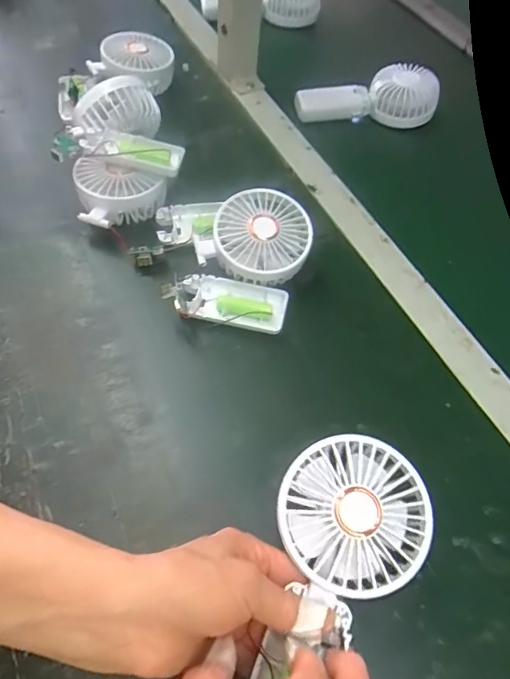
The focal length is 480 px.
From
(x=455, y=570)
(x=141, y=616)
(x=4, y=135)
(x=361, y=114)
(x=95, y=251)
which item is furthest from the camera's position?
(x=361, y=114)

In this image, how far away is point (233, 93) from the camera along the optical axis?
635 millimetres

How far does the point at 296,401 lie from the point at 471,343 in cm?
17.4

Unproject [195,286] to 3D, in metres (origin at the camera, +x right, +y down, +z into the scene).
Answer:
(-0.054, -0.048, 0.439)

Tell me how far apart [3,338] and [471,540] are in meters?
0.395

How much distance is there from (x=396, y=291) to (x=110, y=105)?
334 mm

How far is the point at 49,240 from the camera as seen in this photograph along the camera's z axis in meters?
0.476

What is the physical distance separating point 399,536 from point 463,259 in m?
0.447

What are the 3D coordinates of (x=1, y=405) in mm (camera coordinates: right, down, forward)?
(-195, 51, 371)

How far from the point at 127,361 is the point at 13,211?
0.724 feet

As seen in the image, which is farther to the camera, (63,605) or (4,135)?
(4,135)

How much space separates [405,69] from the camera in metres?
0.623

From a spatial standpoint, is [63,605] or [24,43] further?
[24,43]

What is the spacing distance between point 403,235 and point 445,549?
37.8 centimetres

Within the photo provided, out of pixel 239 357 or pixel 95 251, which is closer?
pixel 239 357

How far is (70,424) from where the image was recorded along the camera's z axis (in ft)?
1.198

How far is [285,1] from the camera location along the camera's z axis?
73.4 cm

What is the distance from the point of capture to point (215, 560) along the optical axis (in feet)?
0.817

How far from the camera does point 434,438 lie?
1.234ft

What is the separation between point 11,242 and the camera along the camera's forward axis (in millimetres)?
469

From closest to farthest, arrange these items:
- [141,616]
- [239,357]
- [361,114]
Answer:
[141,616] → [239,357] → [361,114]

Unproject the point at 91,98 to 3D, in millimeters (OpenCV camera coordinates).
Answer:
(-159, -235, 471)

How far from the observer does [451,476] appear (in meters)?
0.360
